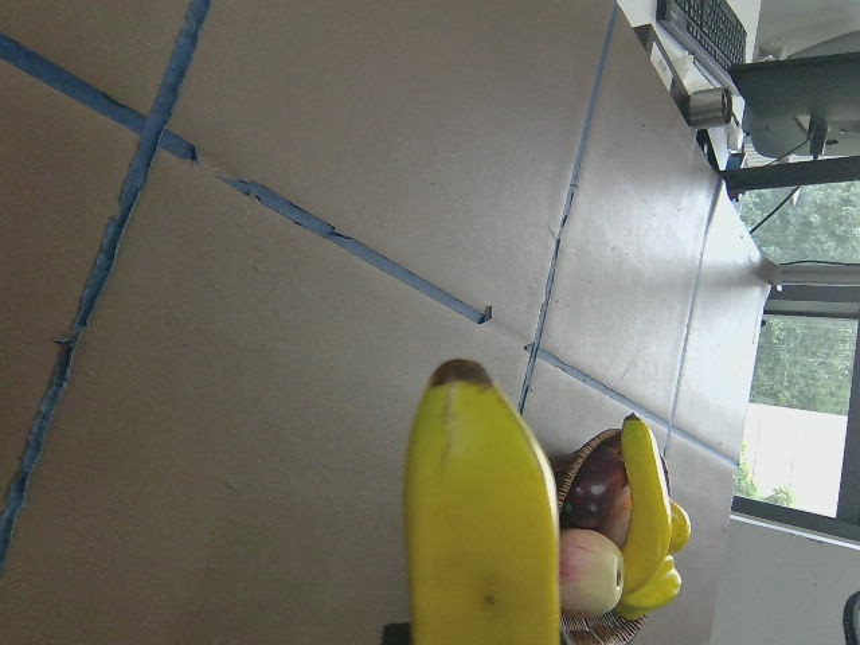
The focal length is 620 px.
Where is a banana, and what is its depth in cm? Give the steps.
Position in the image: (481, 520)
Edges: (405, 502), (554, 502)
Span in pixels = 554 - 405 = 149 px
True span ≈ 3.1 cm
Depth = focal length × true span / span in pixels = 620 × 3.1 / 149 = 12.9 cm
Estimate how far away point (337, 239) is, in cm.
40.5
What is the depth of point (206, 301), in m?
0.338
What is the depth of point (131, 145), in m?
0.303
